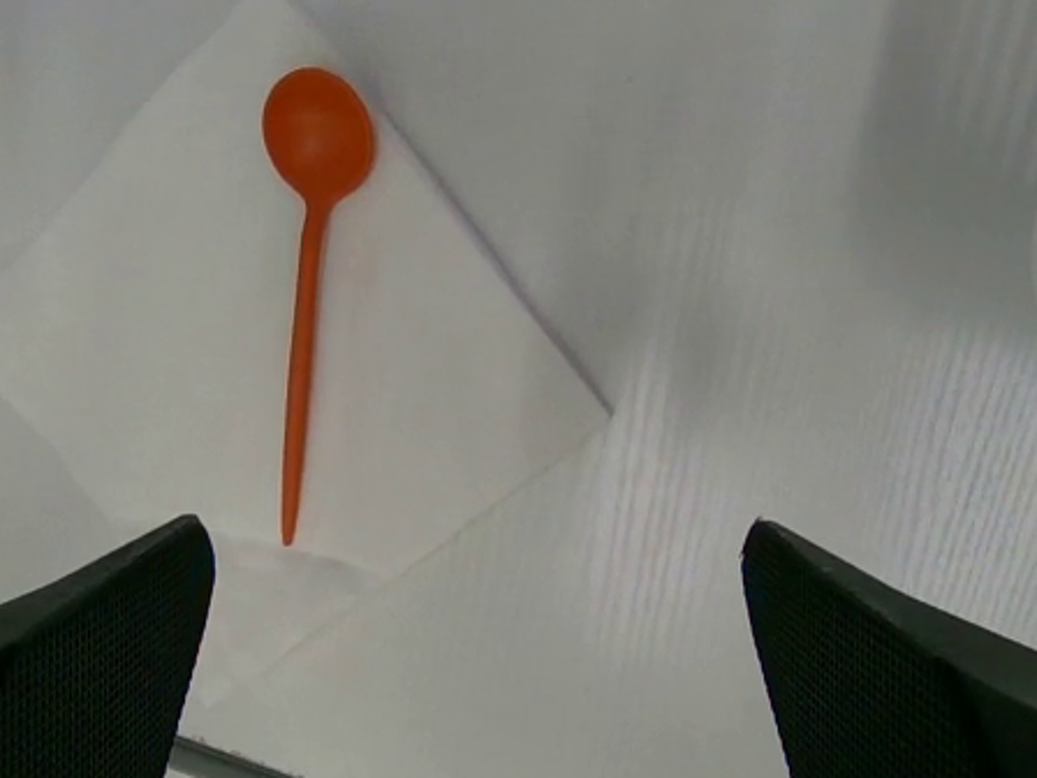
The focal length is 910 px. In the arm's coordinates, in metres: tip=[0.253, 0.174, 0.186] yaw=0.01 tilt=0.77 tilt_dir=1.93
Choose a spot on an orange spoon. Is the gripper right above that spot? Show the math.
Orange spoon: pixel (315, 121)
Spot straight below the gripper: (634, 414)
Gap right in the image ≈ -0.105 m
Gap up in the image ≈ 0.097 m
Image right, in the arm's axes = (cos(yaw), sin(yaw)) = (cos(0.01), sin(0.01)) = (1.000, 0.010)
Image up, in the arm's axes = (-sin(yaw), cos(yaw)) = (-0.010, 1.000)
Move = gap right × image right + gap up × image up = -0.105 × (1.000, 0.010) + 0.097 × (-0.010, 1.000) = (-0.106, 0.096) m
New position = tip + move = (0.253, 0.174) + (-0.106, 0.096) = (0.147, 0.270) m
Distance to move = √((-0.106)² + 0.096²) = 0.143 m
Lined up (within 0.02 m)? 0.143 ≥ 0.02, so no
